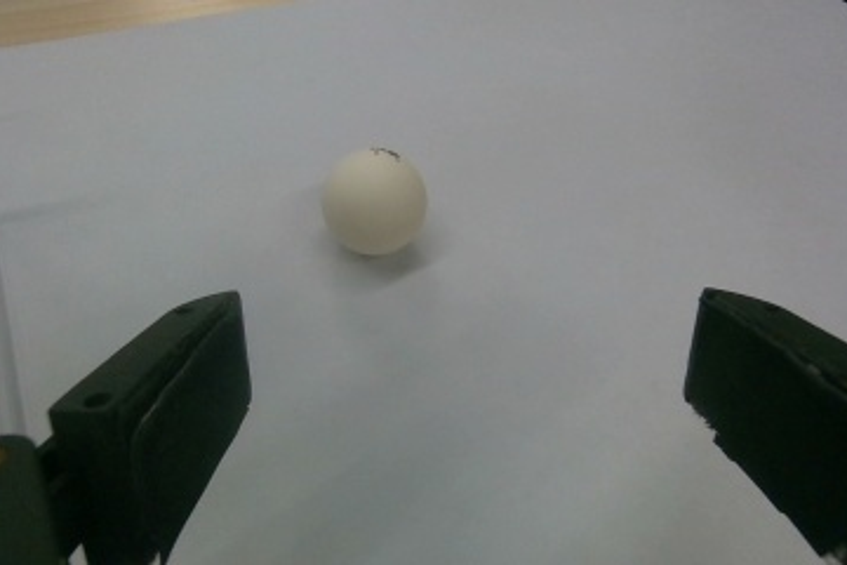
[request] Width of the ball please. I need it in inches.
[reply] 1.5
